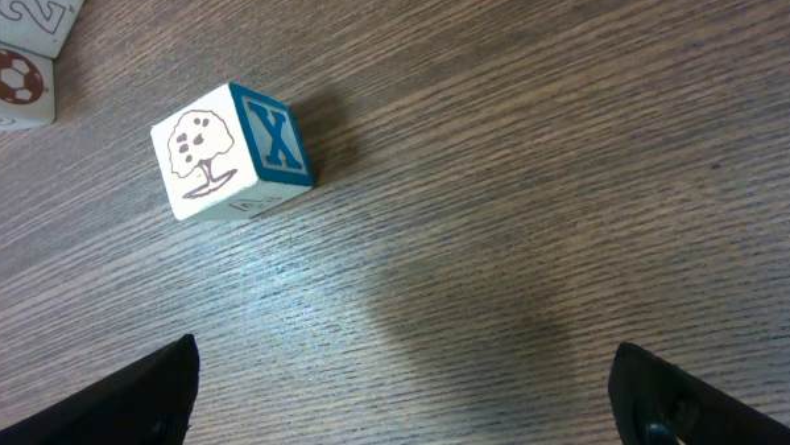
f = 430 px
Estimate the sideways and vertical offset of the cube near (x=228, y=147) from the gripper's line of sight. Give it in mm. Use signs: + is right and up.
[-48, +38]
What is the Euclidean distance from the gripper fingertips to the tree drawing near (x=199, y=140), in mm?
81
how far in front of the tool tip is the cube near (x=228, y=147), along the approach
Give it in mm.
40
